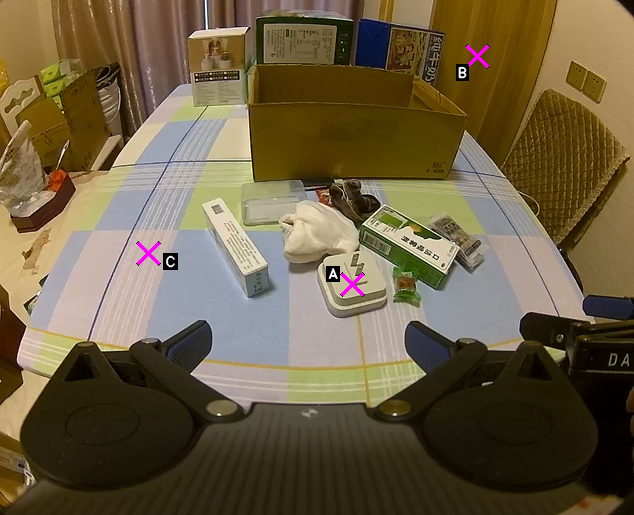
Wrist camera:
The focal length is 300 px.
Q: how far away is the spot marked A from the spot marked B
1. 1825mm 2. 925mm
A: 2.
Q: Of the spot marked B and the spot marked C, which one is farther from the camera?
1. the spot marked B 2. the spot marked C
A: 1.
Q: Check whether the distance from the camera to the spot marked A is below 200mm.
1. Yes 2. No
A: 2.
